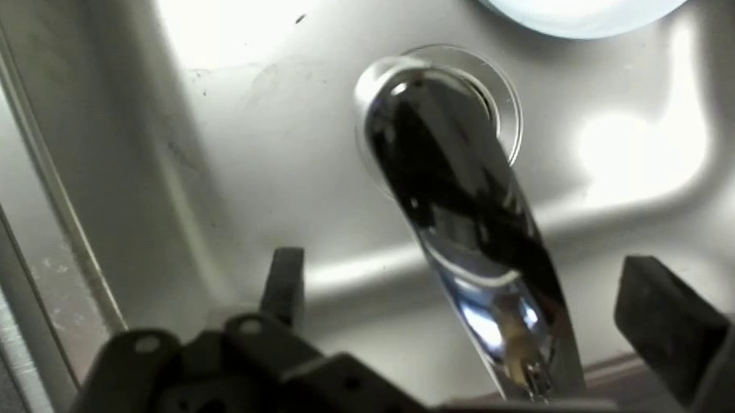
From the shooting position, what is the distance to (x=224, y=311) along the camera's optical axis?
391 millimetres

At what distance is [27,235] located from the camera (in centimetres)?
25.1

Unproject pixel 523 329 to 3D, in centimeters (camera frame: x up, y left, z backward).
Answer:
(-4.5, -5.6, -21.5)

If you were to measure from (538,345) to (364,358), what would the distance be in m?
0.23

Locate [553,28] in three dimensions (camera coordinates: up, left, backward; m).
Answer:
(0.109, -0.114, -0.371)

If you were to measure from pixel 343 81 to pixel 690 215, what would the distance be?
10.35 inches

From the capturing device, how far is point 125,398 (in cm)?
9.1

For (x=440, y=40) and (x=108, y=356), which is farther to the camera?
(x=440, y=40)

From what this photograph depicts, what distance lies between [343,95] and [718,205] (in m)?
0.27

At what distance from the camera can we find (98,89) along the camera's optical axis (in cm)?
32.9

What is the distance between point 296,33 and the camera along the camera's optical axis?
38.9 centimetres

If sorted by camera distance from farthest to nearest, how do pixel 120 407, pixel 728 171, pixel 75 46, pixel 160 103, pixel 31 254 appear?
pixel 728 171 → pixel 160 103 → pixel 75 46 → pixel 31 254 → pixel 120 407

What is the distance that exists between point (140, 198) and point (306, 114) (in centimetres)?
12.4

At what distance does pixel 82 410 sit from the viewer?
0.09 meters

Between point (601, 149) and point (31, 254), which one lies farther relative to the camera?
point (601, 149)

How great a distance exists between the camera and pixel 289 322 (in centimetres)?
12.6

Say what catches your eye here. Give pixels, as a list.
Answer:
- tap barrel (463, 193)

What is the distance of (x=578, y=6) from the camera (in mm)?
396
